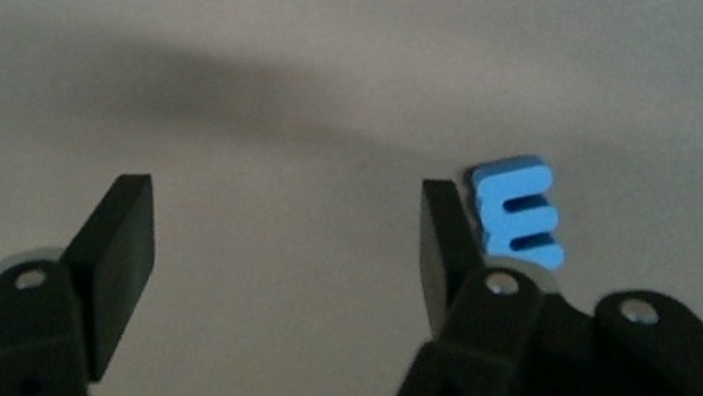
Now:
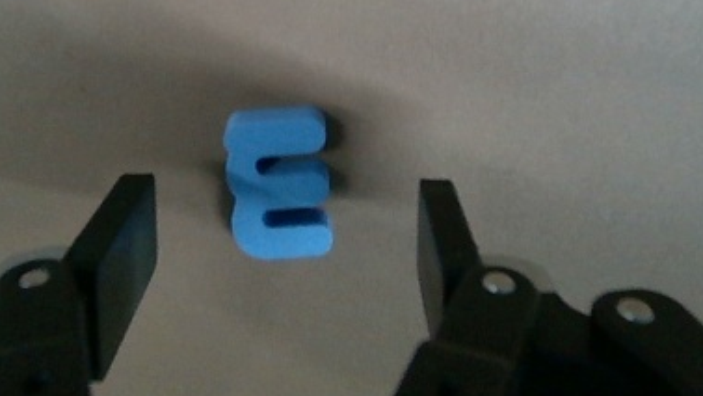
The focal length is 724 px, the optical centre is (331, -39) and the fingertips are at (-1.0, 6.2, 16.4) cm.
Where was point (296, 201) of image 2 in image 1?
[534, 229]
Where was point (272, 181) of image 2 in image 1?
[515, 216]
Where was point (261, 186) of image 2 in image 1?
[507, 221]
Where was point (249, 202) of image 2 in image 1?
[500, 233]
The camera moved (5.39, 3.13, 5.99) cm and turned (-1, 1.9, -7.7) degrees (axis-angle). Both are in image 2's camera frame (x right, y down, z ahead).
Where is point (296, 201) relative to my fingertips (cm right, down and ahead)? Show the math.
Match in image 1: (534, 229)
Lens distortion: small
With the camera's turn undone = (534, 229) rotated by (1, -1.9, 7.7) degrees = (471, 235)
Disparity in x = 471 − 296 = 175 px
Pixels from centre = 471 − 331 = 140 px
Depth = (focal length × move right − pixels from centre × move ahead) ÷ disparity = (724 × 5.39 − 140 × 5.99) ÷ 175 = (3902.36 − 838.6) ÷ 175 = 3063.76 ÷ 175 = 17.5 cm
Right of the camera = (x − centre x) × depth ÷ focal length = (296 − 331) × 17.5 ÷ 724 = -0.8 cm
Down from the camera = (y − centre y) × depth ÷ focal length = (201 − (-39)) × 17.5 ÷ 724 = 5.8 cm
Offset = (right, down, depth) − fingertips = (-0.8, 5.8, 17.5) − (-1.0, 6.2, 16.4) = (0.2, -0.4, 1.1) cm
Is that point where the fingertips would close? maybe
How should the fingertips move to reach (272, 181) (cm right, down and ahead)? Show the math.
Match in image 1: (515, 216)
Lens distortion: small
With the camera's turn undone = (515, 216) rotated by (1, -1.9, 7.7) degrees = (454, 221)
Disparity in x = 454 − 272 = 182 px
Pixels from centre = 454 − 331 = 123 px
Depth = (focal length × move right − pixels from centre × move ahead) ÷ disparity = (724 × 5.39 − 123 × 5.99) ÷ 182 = (3902.36 − 736.77) ÷ 182 = 3165.59 ÷ 182 = 17.4 cm
Right of the camera = (x − centre x) × depth ÷ focal length = (272 − 331) × 17.4 ÷ 724 = -1.4 cm
Down from the camera = (y − centre y) × depth ÷ focal length = (181 − (-39)) × 17.4 ÷ 724 = 5.3 cm
Offset = (right, down, depth) − fingertips = (-1.4, 5.3, 17.4) − (-1.0, 6.2, 16.4) = (-0.4, -0.9, 1.0) cm
Is that point where the fingertips would close? maybe
